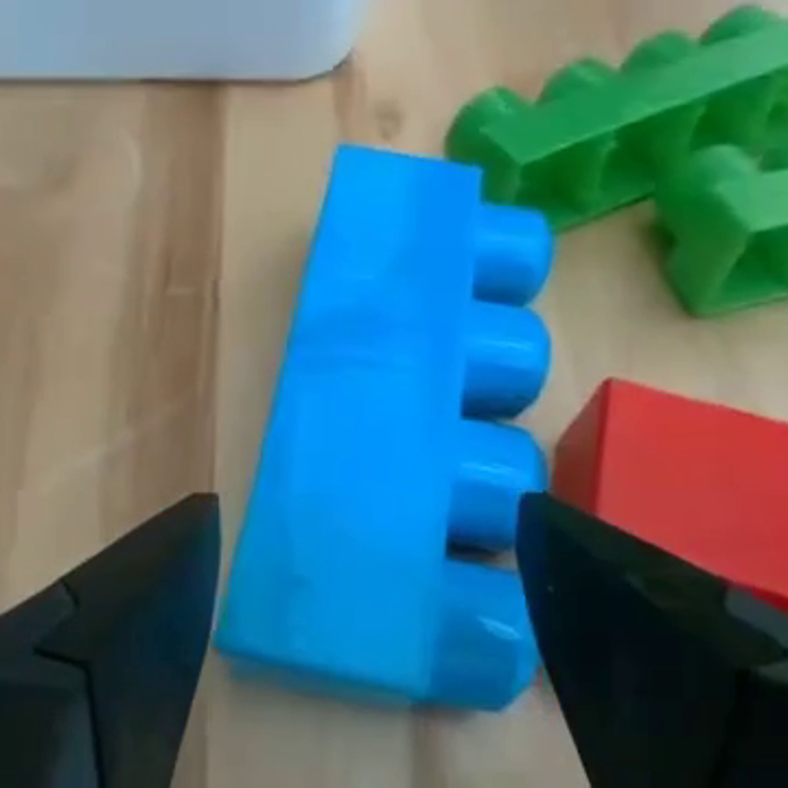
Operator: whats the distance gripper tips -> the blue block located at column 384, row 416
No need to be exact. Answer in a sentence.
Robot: The separation between the fingertips and the blue block located at column 384, row 416 measures 4 centimetres.
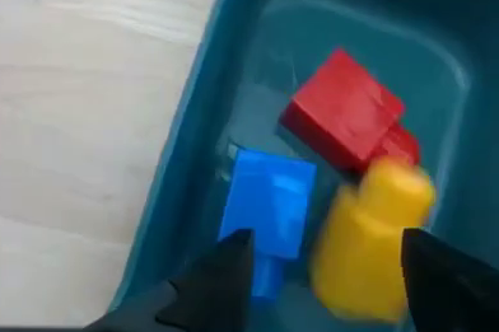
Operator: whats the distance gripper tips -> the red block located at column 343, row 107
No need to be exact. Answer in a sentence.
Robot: The separation between the fingertips and the red block located at column 343, row 107 measures 7 centimetres.
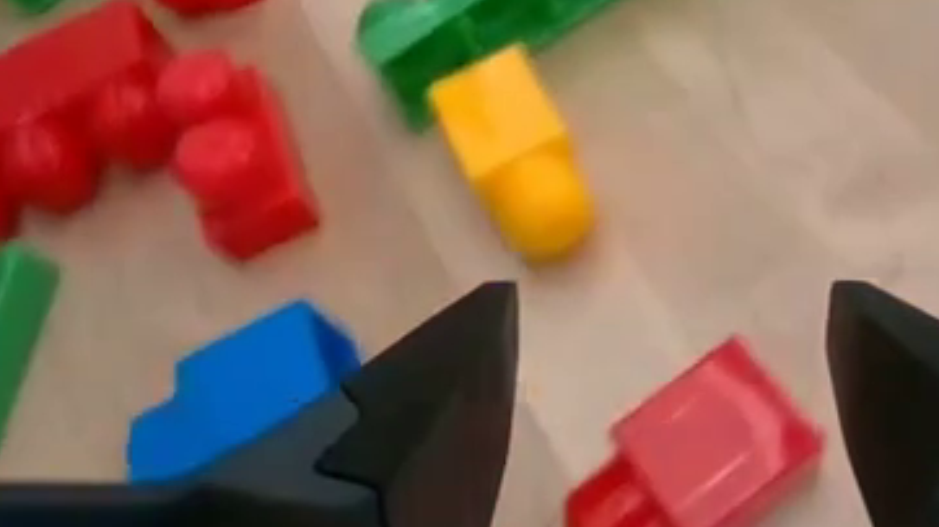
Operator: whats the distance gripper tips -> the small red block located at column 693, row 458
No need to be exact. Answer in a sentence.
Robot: The separation between the fingertips and the small red block located at column 693, row 458 measures 9 centimetres.
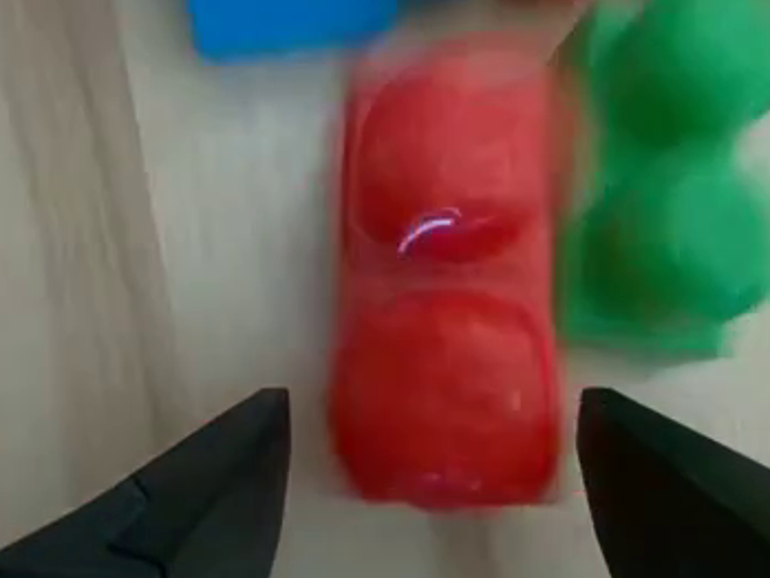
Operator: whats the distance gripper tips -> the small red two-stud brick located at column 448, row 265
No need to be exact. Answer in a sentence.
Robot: The separation between the fingertips and the small red two-stud brick located at column 448, row 265 measures 2 centimetres.
